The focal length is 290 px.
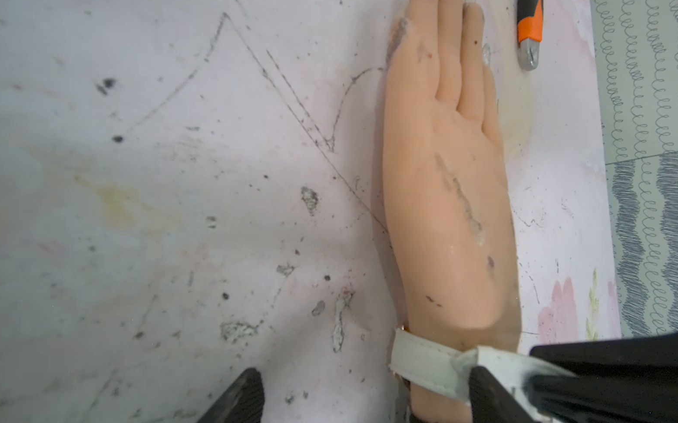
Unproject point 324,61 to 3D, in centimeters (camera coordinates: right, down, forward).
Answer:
(-0.5, -5.8, 12.4)

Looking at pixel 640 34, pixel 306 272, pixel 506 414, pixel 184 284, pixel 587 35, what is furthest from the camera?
pixel 640 34

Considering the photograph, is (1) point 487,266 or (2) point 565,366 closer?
(2) point 565,366

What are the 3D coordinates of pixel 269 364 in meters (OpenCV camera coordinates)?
(-0.023, 0.049, 0.101)

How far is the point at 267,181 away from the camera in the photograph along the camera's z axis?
10.6cm

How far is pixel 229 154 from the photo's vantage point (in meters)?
0.099

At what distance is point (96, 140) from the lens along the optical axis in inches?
3.19

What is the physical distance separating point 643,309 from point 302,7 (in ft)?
2.076

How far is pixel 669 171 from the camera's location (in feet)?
1.313

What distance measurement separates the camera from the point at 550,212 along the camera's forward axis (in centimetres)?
25.9

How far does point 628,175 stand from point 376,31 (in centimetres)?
54.4

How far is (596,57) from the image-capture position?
47.3 cm

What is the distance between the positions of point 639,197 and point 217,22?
2.030 feet

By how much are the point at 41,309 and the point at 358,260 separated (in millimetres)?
93

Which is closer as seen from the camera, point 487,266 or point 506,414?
point 506,414

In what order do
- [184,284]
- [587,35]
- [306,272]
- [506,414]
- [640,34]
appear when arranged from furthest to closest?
[640,34]
[587,35]
[306,272]
[184,284]
[506,414]

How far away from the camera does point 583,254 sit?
0.310 metres

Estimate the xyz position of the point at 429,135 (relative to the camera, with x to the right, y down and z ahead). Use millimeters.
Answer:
(33, -26, 104)

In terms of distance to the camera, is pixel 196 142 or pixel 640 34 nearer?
pixel 196 142

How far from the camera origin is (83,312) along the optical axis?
7.6 cm

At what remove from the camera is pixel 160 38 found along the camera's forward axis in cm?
9.1

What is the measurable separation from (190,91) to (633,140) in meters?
0.628

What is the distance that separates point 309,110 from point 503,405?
111 mm
